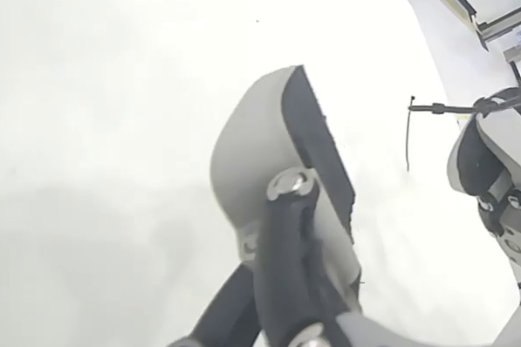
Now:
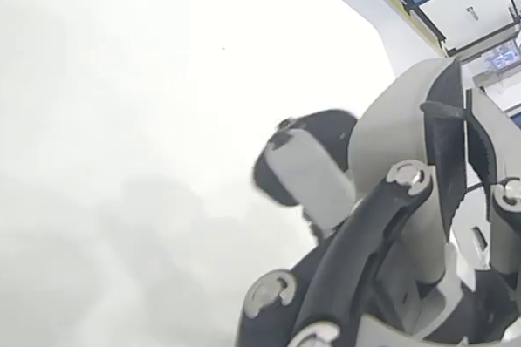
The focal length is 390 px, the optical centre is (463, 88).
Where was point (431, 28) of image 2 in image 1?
[462, 2]
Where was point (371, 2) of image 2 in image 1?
out of view
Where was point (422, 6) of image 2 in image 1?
out of view
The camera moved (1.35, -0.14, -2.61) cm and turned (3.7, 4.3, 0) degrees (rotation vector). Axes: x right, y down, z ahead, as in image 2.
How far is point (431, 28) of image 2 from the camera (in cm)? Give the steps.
In image 1: (462, 2)
Lens distortion: small
With the camera's turn undone = (462, 2) rotated by (-3.7, -4.3, 0) degrees = (433, 28)
Disparity in x = 433 - 431 = 2 px, too small to triangulate
Depth ~ 399.0 cm
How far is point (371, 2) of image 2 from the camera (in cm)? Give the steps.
In image 1: out of view, so can't triangulate
Depth ~ 281.9 cm
